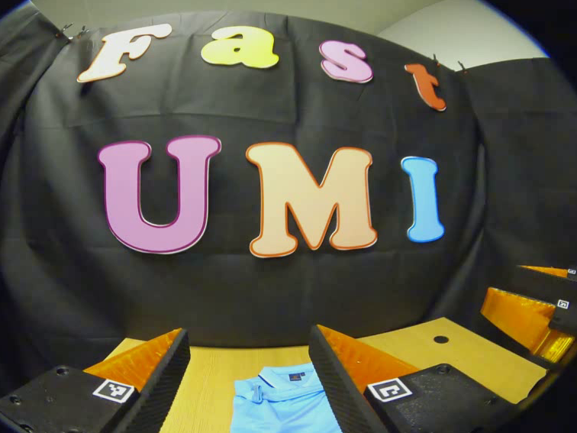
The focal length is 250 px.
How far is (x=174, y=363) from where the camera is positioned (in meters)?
0.087

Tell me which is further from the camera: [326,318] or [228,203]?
[326,318]

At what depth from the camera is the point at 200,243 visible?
1.677 ft

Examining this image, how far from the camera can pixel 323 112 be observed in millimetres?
572

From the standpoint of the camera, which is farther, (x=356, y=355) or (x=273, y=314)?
(x=273, y=314)

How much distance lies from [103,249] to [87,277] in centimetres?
11.5

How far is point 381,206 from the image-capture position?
1.983ft

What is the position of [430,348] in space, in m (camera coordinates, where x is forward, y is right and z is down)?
(0.507, 0.427, 0.408)

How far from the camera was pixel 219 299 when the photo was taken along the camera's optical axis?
1.762 ft

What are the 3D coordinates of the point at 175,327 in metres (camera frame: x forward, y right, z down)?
(0.522, -0.284, 0.331)

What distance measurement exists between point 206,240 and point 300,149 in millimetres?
324

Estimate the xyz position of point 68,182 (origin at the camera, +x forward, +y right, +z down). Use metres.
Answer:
(0.418, -0.541, -0.107)

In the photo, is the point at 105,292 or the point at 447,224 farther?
the point at 447,224

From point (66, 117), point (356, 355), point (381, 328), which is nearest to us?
point (356, 355)

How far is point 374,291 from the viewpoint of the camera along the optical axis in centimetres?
62.3

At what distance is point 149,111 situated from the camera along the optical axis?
0.467 meters

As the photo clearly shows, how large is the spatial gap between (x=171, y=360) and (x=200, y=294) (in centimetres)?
48.6

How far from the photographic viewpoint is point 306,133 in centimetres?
56.0

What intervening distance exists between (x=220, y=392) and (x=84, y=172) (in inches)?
26.19

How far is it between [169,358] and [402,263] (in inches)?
26.66

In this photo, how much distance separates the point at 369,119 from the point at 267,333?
70.7 cm

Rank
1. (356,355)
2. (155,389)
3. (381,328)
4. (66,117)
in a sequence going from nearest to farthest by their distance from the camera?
1. (155,389)
2. (356,355)
3. (66,117)
4. (381,328)

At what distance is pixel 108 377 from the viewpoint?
5.4 centimetres
